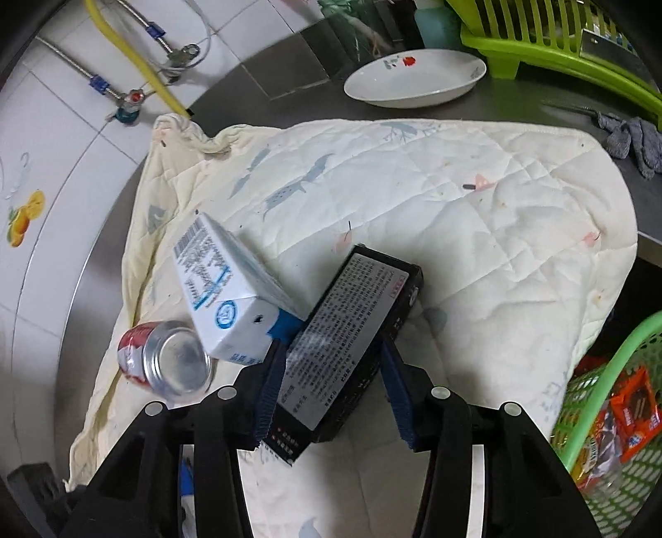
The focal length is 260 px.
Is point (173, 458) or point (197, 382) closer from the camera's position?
point (173, 458)

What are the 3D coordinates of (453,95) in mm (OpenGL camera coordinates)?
(131, 198, -193)

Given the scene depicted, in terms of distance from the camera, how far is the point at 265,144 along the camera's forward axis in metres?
0.312

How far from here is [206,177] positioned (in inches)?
14.12

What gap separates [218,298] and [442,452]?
11.7 cm

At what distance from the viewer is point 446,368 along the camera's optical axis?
4.60 inches

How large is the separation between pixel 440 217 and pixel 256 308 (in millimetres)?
125

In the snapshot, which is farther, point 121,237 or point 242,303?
point 121,237

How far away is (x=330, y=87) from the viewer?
0.351 metres

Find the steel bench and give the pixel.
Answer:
(538, 103)

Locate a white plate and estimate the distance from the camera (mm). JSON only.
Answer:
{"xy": [414, 78], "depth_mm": 247}

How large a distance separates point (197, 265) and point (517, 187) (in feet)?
0.709

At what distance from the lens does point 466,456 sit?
4.8 cm

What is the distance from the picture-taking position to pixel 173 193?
0.337 m

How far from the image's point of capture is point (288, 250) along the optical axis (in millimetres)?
202

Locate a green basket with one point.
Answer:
(600,373)

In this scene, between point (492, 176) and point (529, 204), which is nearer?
point (529, 204)

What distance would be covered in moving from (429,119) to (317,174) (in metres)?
0.133

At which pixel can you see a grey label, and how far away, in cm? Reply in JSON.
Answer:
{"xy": [347, 347], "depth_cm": 12.6}

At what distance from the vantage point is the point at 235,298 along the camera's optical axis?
0.378 feet

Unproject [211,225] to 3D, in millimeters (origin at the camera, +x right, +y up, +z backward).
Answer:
(-78, 37, -152)
